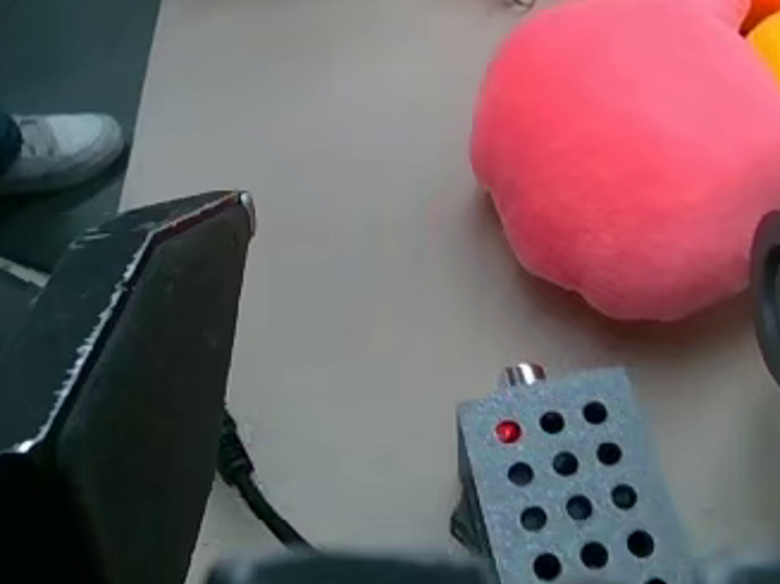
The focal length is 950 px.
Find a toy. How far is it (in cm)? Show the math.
Location: (638, 141)
Opposite edges: (515, 253), (755, 52)
Apparent span = sqrt((755 - 515)^2 + (253 - 52)^2) = 313 px
Real span ≈ 8.4 cm
Distance = focal length * real span / apparent span = 950 * 8.4 / 313 = 25.5 cm
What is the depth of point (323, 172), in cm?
29.1
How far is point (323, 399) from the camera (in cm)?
24.0
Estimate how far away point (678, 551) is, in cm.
19.3
